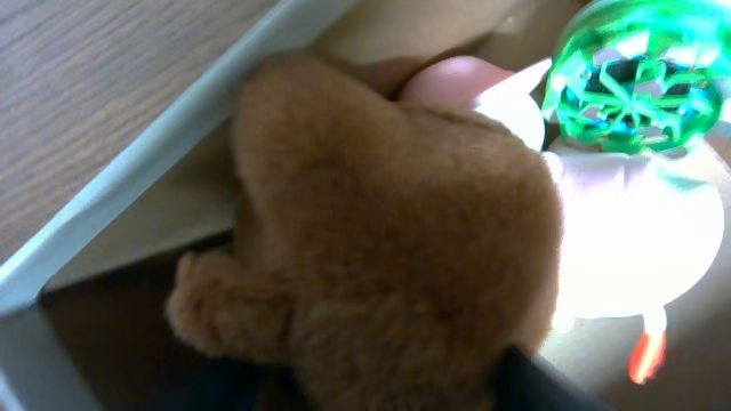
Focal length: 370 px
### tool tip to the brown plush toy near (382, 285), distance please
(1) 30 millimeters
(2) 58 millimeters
(1)

